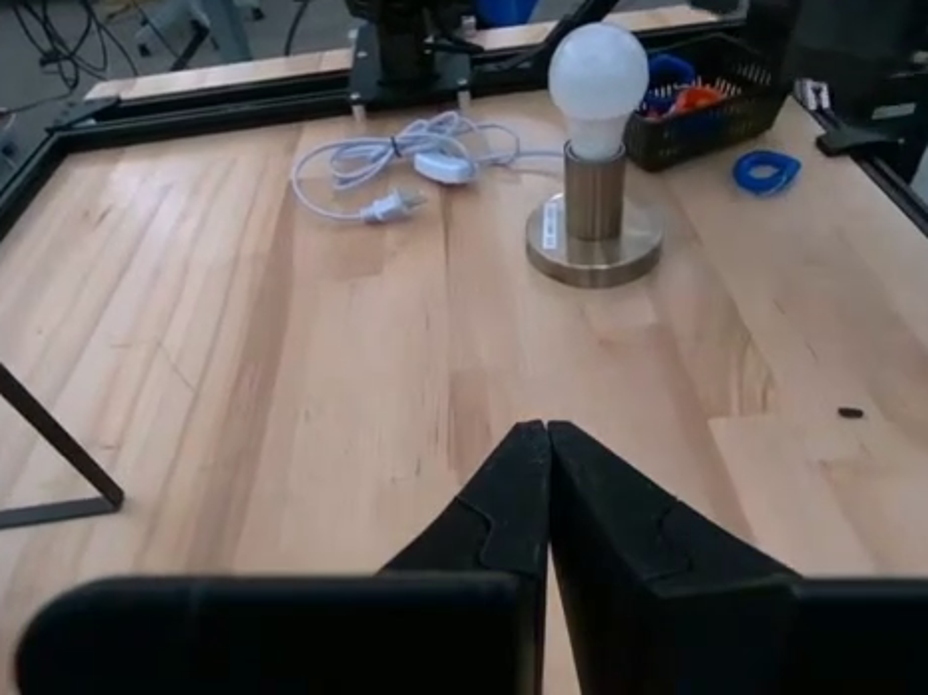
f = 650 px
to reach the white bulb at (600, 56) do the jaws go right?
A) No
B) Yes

B)

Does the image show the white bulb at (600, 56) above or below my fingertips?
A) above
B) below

A)

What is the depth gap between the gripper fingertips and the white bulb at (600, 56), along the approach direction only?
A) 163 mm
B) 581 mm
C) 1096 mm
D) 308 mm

D)

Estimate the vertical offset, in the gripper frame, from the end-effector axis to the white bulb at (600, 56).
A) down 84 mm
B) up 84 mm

B)

